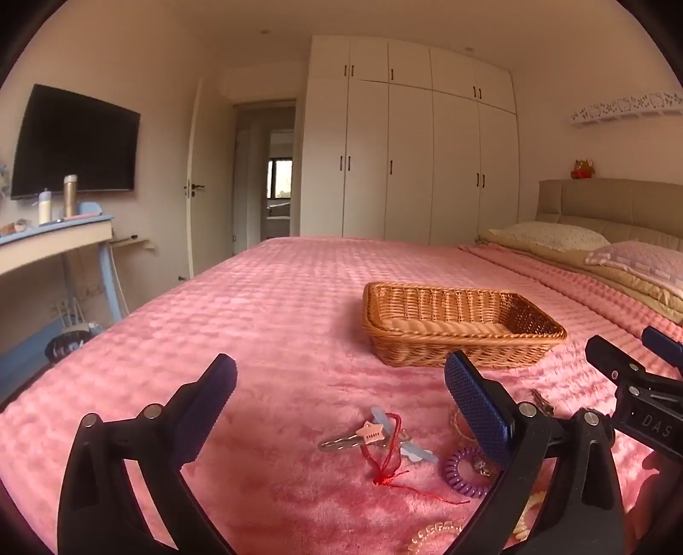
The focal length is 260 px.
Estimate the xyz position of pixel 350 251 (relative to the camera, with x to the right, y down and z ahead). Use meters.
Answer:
(0.038, -0.128, 1.079)

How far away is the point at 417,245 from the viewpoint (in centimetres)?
136.9

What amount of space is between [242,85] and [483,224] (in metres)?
2.97

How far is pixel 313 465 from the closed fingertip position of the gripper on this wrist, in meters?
0.11

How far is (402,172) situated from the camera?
2.06 metres

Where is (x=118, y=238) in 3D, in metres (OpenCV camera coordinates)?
(-1.441, -0.286, 1.221)

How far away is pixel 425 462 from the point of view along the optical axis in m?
0.17

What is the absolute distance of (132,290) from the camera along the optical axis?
1.38 metres

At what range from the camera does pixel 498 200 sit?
6.897 feet

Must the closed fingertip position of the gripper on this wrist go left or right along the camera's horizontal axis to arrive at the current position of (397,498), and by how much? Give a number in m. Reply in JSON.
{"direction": "right", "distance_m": 0.039}

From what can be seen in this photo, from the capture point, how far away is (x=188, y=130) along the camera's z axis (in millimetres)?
1722

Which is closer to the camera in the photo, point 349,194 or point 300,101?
point 349,194

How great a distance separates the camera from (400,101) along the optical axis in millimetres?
1868

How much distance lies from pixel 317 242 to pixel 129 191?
1.37 metres

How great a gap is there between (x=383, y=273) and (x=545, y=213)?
1.67m

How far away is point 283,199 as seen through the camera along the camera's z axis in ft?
14.83

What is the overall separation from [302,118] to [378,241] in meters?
1.52

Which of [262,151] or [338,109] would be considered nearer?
[338,109]

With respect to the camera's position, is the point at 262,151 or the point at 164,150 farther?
the point at 262,151

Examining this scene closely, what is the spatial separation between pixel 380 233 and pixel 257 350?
200.0 cm

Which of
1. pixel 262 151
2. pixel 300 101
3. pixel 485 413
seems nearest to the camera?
pixel 485 413

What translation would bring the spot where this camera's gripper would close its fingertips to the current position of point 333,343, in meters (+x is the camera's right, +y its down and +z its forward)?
(-0.010, 0.050, 0.225)

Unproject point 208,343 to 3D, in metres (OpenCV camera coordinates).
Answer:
(-0.182, 0.084, 0.322)

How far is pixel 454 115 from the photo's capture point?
1.89 meters

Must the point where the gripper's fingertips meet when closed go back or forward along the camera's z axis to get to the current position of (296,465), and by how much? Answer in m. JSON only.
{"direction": "forward", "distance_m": 0.031}

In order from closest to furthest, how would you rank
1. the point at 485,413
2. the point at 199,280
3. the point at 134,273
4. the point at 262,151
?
the point at 485,413, the point at 199,280, the point at 134,273, the point at 262,151

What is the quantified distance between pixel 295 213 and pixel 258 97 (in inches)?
57.17
